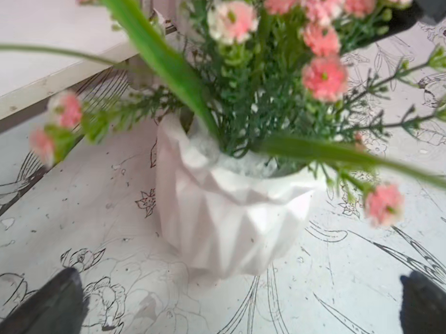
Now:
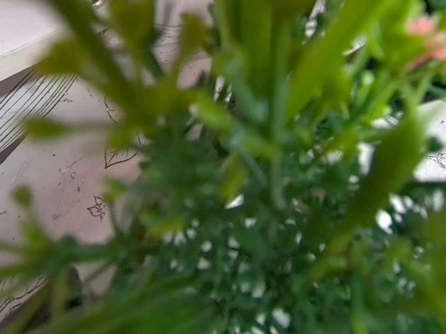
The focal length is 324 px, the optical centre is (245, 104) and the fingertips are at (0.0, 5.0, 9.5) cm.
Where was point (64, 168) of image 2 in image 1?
[116, 165]
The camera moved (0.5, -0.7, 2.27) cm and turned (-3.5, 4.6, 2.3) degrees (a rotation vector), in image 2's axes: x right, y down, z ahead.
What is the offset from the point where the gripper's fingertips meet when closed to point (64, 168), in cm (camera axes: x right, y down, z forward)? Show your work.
Same point in image 1: (116, 165)
Lens distortion: small
Without the rotation = (116, 165) rotated by (3.5, -4.6, -2.3) degrees = (89, 152)
Disparity in x = 89 - 64 = 25 px
Pixels from centre = 89 - 245 = -156 px
Depth = (focal length * move right - pixels from centre * move ahead) / disparity = (324 * 0.5 - (-156) * 2.27) / 25 = (162 - (-354.12)) / 25 = 516.12 / 25 = 20.6 cm
Right of the camera ≈ -11.5 cm
Down from the camera ≈ 3.8 cm
Offset = (right, down, depth) - fingertips = (-11.5, 3.8, 20.6) - (0.0, 5.0, 9.5) = (-11.5, -1.2, 11.1) cm
Between the fingers? no
